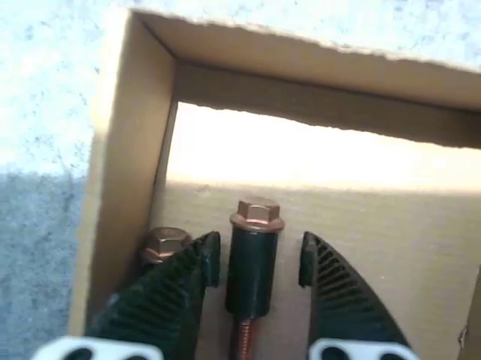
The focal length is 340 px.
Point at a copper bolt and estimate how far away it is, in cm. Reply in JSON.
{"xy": [164, 241], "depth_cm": 12.3}
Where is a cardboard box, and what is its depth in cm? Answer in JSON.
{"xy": [385, 184], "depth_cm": 14.2}
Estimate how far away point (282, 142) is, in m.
0.139
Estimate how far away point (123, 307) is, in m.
0.087
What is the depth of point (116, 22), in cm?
8.4
